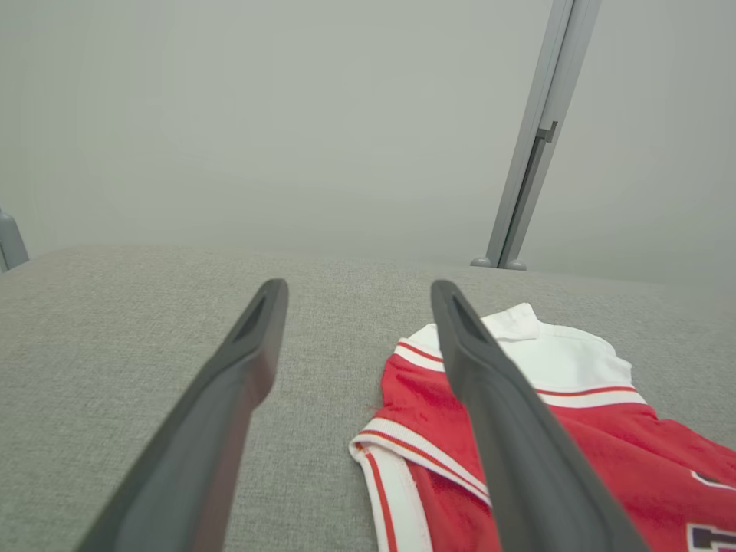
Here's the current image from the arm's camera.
I'd like to know the distance between the surface at (645, 454) and the surface at (74, 250). (in cm) Just the number. 54.2
When you look at this picture and think about how far things are from the camera, which would you say is nearer, the surface at (213, 41) or the surface at (455, 439)? surface at (455, 439)
Quick one: depth of the surface at (215, 280) (cm)? Just the number. 35.6
